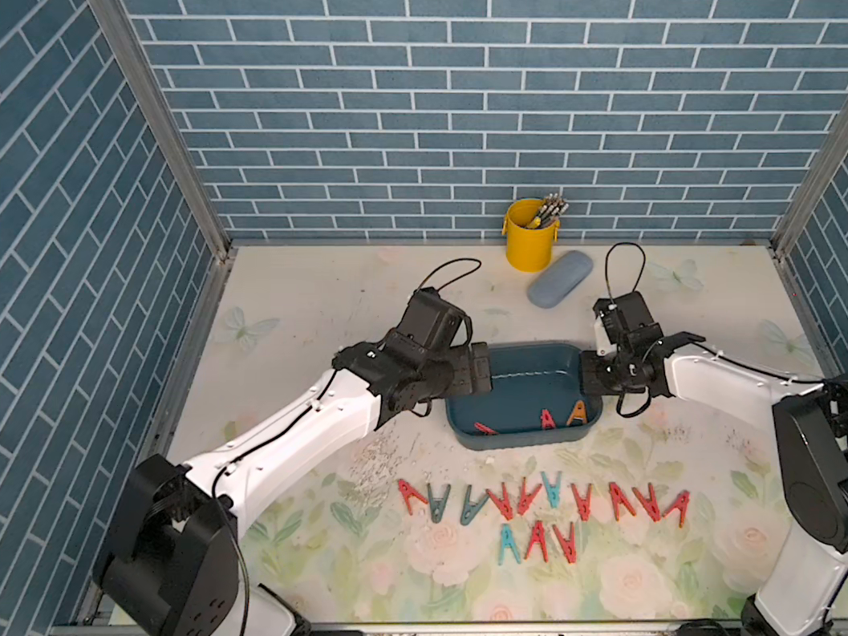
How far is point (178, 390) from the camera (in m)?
1.05
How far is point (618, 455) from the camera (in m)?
0.94
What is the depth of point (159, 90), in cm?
99.1
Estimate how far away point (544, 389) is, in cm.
102.5
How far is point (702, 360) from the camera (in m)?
0.66
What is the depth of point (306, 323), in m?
1.10
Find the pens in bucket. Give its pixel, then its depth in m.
(553, 207), 1.059 m
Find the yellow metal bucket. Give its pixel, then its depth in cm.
(529, 244), 114.2 cm
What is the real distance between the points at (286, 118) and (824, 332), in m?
1.09
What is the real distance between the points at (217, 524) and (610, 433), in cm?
67.1
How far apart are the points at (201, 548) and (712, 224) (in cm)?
112.3
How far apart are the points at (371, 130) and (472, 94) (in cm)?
19.7
